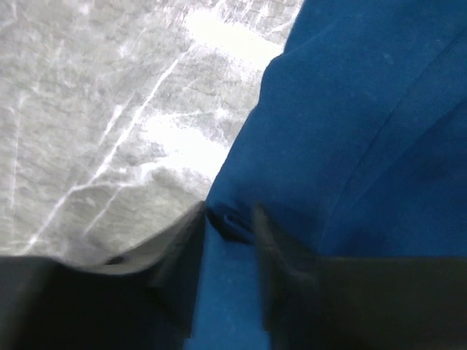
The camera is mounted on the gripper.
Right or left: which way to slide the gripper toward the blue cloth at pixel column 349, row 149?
right

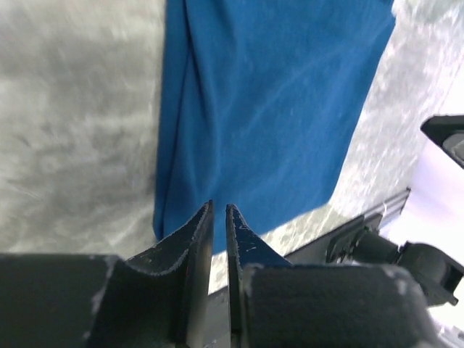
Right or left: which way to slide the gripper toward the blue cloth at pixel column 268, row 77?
right

